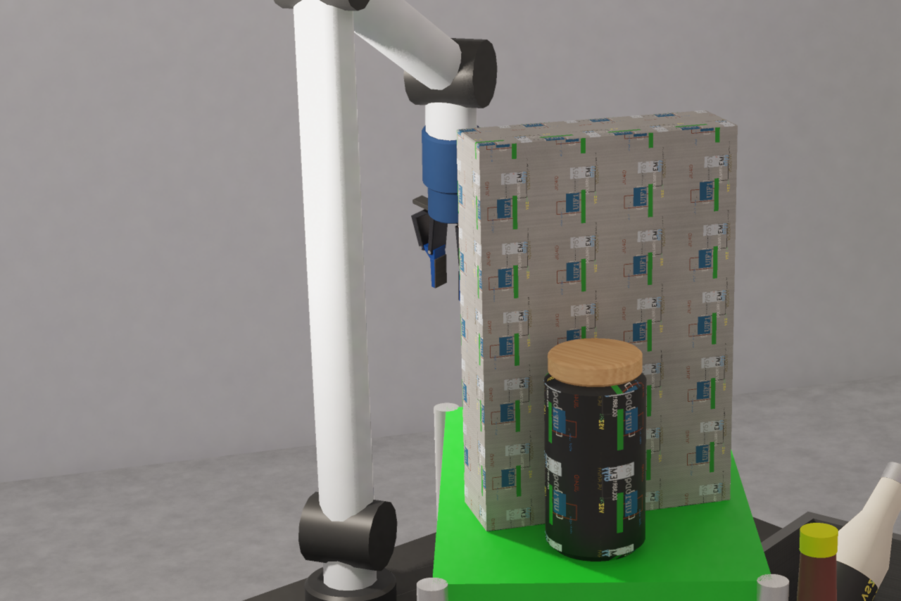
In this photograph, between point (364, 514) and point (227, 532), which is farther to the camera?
point (227, 532)

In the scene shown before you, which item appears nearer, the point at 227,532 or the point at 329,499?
the point at 329,499

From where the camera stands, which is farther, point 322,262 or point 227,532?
point 227,532

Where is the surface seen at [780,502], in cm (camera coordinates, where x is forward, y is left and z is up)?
(407.2, -69.7, -42.6)

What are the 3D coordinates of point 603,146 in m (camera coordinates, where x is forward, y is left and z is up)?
(1.346, -0.107, 0.108)

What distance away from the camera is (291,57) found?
13.774ft

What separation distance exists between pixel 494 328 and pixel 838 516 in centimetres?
277.6

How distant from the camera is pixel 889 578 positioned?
1974 mm

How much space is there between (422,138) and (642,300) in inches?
33.14

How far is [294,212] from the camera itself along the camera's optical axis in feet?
14.094

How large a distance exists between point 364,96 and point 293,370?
648 mm

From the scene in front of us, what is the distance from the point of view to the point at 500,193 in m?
1.336

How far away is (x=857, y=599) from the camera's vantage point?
177.7 centimetres

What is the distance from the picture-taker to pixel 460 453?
5.108ft

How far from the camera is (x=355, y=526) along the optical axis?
203.9 centimetres

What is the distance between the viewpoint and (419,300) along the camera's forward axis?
443.4 cm

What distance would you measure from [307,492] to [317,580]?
210.1 cm
